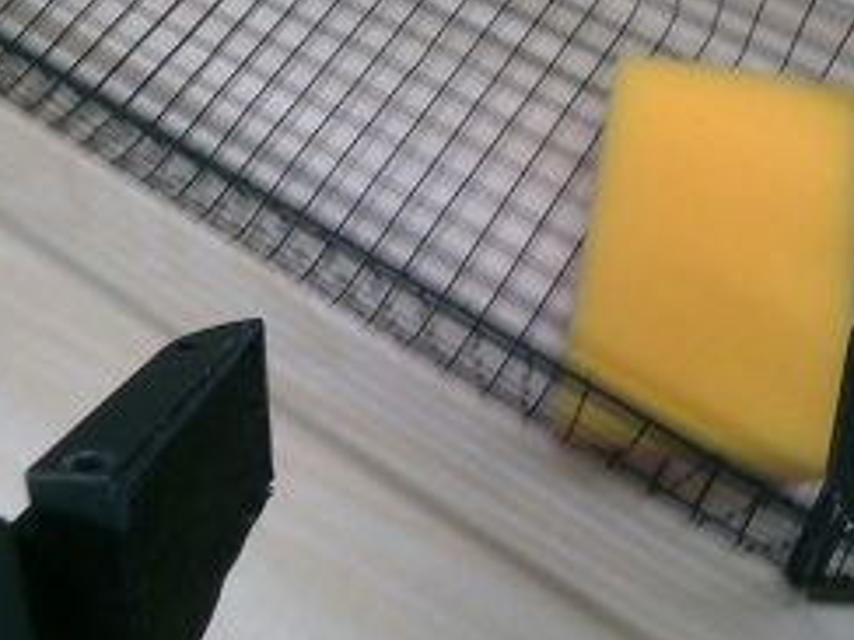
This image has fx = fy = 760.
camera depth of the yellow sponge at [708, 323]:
18.9 cm
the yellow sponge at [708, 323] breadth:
6.8 cm
